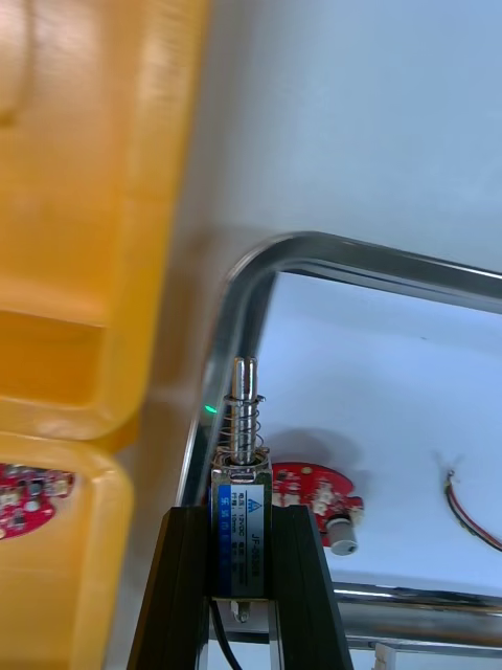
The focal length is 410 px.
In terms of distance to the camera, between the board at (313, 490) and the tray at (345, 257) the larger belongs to the board.
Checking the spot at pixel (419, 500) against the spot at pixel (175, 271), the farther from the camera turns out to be the spot at pixel (419, 500).
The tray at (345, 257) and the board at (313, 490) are 0.139 m apart.
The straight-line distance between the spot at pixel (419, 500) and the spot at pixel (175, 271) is 0.215 m.
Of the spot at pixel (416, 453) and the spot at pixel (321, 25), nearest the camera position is the spot at pixel (321, 25).
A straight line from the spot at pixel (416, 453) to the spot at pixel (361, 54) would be 0.218 m long.
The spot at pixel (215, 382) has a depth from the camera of 0.191 m.
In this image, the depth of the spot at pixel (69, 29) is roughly 0.163 m.
